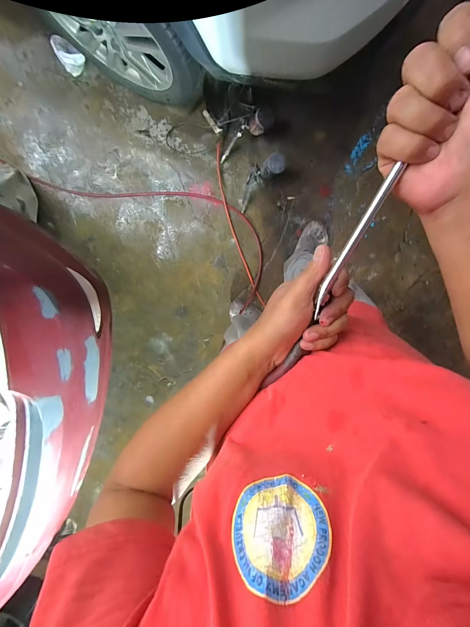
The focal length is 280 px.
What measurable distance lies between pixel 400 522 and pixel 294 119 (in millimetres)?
1418

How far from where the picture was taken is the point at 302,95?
1.15 metres

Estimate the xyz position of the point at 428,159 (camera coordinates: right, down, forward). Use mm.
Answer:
(148, -118, 215)

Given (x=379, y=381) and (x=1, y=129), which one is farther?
(x=1, y=129)

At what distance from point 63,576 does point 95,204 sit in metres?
1.51

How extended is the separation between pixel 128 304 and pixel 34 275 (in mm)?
712

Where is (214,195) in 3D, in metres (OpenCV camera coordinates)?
(-0.098, -0.561, 1.343)

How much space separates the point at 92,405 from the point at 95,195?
100.1 cm

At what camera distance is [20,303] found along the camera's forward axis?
2.312 ft

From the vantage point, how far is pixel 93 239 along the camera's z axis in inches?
55.94

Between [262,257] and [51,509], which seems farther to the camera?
[262,257]

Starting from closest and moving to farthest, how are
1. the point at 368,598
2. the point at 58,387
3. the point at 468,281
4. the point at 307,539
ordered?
the point at 368,598, the point at 307,539, the point at 468,281, the point at 58,387

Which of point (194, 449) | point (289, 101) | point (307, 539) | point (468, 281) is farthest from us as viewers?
point (289, 101)

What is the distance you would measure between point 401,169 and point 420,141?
2.2 cm

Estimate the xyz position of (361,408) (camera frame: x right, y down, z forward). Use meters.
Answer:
(0.113, 0.085, 0.251)

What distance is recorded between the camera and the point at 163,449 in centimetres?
31.4

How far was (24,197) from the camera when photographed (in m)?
1.26

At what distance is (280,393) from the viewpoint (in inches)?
11.65

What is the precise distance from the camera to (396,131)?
0.21 metres

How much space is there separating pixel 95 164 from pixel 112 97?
0.31m

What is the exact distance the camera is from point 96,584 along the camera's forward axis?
0.667ft

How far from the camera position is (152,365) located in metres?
1.51

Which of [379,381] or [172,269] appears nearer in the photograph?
[379,381]
